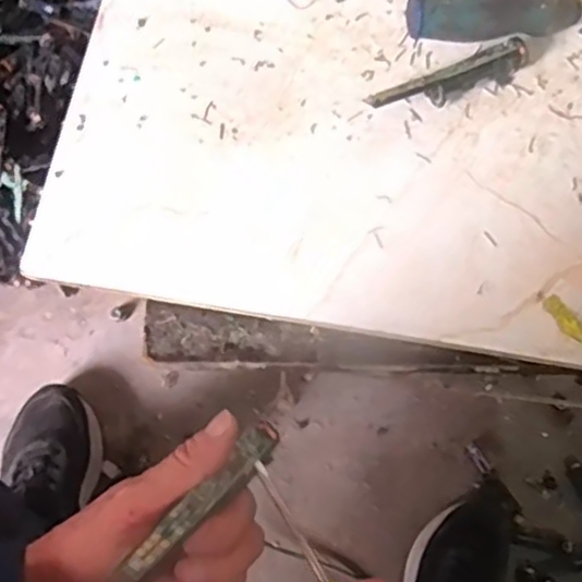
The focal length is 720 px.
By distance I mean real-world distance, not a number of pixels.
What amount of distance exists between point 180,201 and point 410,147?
0.442ft

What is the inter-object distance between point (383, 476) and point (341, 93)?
47.8cm

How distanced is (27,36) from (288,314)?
65.4cm

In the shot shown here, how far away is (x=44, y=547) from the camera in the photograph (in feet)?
1.060

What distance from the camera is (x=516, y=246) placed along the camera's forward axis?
39.7 centimetres

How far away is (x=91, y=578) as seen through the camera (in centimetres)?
31.4

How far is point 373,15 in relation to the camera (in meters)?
0.445

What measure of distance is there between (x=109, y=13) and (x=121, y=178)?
0.103 meters

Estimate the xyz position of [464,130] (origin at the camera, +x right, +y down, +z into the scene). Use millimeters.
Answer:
(103, -94, 423)

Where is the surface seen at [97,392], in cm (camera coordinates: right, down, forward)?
(-21.3, 11.4, 80.2)

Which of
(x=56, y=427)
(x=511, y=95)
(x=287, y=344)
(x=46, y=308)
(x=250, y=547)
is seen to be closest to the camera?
(x=250, y=547)

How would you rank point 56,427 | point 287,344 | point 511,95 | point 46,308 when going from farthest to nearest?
point 46,308
point 56,427
point 511,95
point 287,344

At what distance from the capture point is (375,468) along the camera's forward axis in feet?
2.548

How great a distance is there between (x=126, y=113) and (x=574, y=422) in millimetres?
616

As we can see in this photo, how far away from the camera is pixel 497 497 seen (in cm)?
76.0

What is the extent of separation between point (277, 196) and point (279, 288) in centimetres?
5.3

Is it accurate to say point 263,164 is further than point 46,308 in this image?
No

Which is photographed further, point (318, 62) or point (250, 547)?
point (318, 62)

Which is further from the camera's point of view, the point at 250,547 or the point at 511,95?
the point at 511,95

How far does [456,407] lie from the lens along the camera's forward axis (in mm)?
801

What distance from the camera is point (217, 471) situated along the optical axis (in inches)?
13.13

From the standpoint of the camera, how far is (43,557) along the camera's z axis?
31.9 centimetres

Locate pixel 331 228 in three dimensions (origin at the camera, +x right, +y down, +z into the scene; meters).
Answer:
(0.023, -0.034, 0.400)
